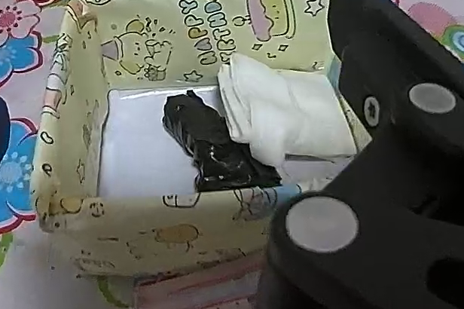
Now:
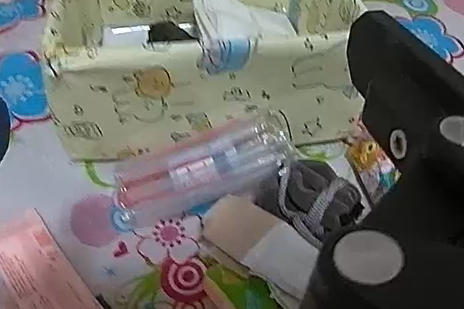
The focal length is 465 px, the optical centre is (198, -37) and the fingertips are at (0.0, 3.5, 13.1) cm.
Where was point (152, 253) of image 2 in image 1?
out of view
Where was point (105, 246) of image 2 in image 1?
out of view
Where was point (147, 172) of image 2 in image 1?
[169, 307]
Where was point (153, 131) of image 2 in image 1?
[176, 262]
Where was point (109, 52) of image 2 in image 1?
[121, 203]
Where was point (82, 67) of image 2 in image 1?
[87, 226]
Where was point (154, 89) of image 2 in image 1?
[177, 237]
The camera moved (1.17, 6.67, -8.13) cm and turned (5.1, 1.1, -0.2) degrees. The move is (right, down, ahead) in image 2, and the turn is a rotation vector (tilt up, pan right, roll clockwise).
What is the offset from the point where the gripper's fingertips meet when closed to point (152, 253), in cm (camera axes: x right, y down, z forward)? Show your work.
Same point in image 1: out of view, so can't triangulate
Depth by eye ≈ 22.6 cm
Right of the camera ≈ -2.7 cm
Down from the camera ≈ 16.5 cm
From the fingertips = (right, down, depth) - fingertips = (-2.7, 16.5, 22.6) - (0.0, 3.5, 13.1) = (-2.7, 13.0, 9.5) cm
If I closed now, would that point be between the fingertips? no
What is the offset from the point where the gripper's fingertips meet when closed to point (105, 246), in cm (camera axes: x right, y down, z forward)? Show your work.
Same point in image 1: out of view, so can't triangulate
Depth by eye ≈ 22.9 cm
Right of the camera ≈ -5.4 cm
Down from the camera ≈ 16.3 cm
From the fingertips = (right, down, depth) - fingertips = (-5.4, 16.3, 22.9) - (0.0, 3.5, 13.1) = (-5.4, 12.8, 9.8) cm
If I closed now, would that point be between the fingertips? no
